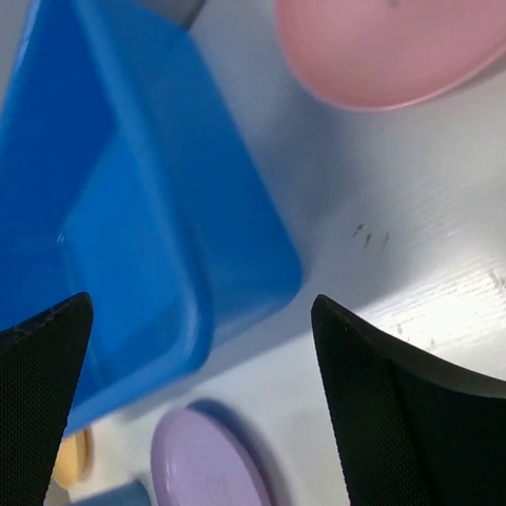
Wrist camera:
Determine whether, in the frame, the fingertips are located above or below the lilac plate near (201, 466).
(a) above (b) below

a

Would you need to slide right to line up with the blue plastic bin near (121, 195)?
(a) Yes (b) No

b

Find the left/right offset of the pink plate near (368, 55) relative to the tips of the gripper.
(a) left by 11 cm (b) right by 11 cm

b

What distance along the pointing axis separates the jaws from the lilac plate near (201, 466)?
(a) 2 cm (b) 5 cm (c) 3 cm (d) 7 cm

c

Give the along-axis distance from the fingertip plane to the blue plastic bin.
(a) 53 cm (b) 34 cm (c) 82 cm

b

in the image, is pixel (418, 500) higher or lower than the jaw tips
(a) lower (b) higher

a

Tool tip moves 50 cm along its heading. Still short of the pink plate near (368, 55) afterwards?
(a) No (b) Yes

a

